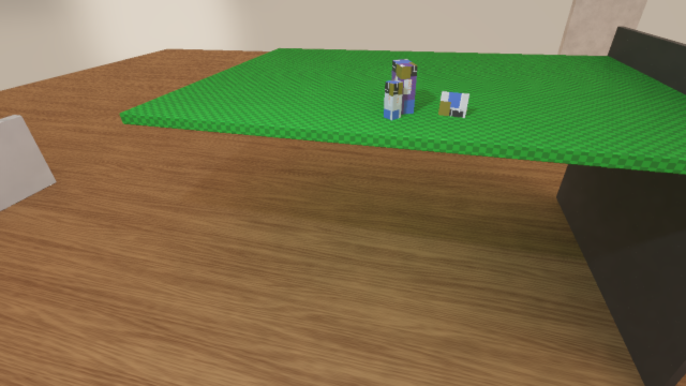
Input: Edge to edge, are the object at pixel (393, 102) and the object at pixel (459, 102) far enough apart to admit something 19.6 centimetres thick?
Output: no
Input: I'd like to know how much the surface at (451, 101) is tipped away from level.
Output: ~73 degrees
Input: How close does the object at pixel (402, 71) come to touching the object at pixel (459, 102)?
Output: ~5.8 centimetres
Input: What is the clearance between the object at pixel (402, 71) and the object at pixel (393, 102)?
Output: ~1.2 centimetres
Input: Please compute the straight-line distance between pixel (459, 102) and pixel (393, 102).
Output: ~15.6 centimetres
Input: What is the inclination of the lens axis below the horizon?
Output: ~32 degrees
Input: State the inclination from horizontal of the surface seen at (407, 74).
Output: ~90 degrees
